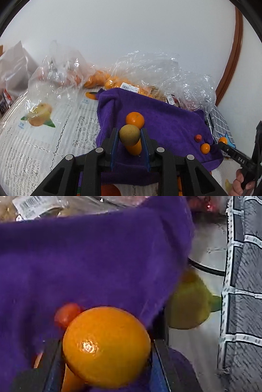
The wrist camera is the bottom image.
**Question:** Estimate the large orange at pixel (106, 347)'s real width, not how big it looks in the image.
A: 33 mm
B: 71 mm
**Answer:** A

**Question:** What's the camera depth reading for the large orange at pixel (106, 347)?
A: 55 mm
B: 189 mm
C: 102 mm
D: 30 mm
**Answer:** C

